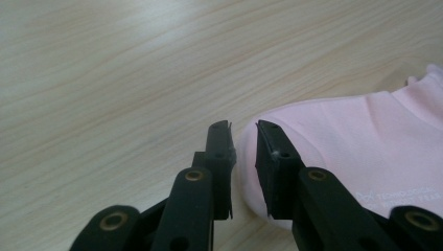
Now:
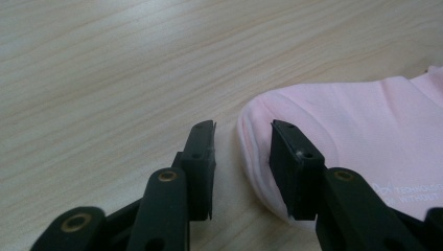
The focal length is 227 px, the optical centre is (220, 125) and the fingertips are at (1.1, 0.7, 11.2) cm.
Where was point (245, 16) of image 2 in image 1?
[261, 38]
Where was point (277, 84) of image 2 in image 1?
[291, 99]
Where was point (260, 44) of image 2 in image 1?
[275, 63]
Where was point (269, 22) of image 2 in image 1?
[282, 43]
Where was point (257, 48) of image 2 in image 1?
[273, 67]
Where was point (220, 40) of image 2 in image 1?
[240, 61]
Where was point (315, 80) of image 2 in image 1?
[322, 95]
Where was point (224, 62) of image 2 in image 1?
[243, 81]
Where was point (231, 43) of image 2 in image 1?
[249, 63]
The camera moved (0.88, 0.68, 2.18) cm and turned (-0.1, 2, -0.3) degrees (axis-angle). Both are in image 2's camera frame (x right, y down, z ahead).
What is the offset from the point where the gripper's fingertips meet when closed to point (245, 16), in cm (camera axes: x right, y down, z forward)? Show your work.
In image 1: (261, 38)
Lens distortion: small
With the camera's turn undone = (261, 38) rotated by (0.1, -2, 0.3) degrees = (253, 38)
Disparity in y = 38 - 16 = 22 px
Pixels from centre = 38 - 125 = -87 px
Depth = (focal length * move down - pixels from centre * move ahead) / disparity = (227 * 0.68 - (-87) * 2.18) / 22 = (154.36 - (-189.66)) / 22 = 344.02 / 22 = 15.6 cm
Right of the camera = (x - centre x) * depth / focal length = (245 - 220) * 15.6 / 227 = 1.7 cm
Down from the camera = (y - centre y) * depth / focal length = (16 - 125) * 15.6 / 227 = -7.5 cm
Offset = (right, down, depth) - fingertips = (1.7, -7.5, 15.6) - (1.1, 0.7, 11.2) = (0.6, -8.2, 4.4) cm
Between the fingers? no
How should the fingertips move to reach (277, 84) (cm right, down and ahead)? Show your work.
In image 1: (291, 99)
Lens distortion: small
With the camera's turn undone = (291, 99) rotated by (0.1, -2, 0.3) degrees = (283, 99)
Disparity in y = 99 - 84 = 15 px
Pixels from centre = 99 - 125 = -26 px
Depth = (focal length * move down - pixels from centre * move ahead) / disparity = (227 * 0.68 - (-26) * 2.18) / 15 = (154.36 - (-56.68)) / 15 = 211.04 / 15 = 14.1 cm
Right of the camera = (x - centre x) * depth / focal length = (277 - 220) * 14.1 / 227 = 3.5 cm
Down from the camera = (y - centre y) * depth / focal length = (84 - 125) * 14.1 / 227 = -2.5 cm
Offset = (right, down, depth) - fingertips = (3.5, -2.5, 14.1) - (1.1, 0.7, 11.2) = (2.4, -3.2, 2.9) cm
Between the fingers? no
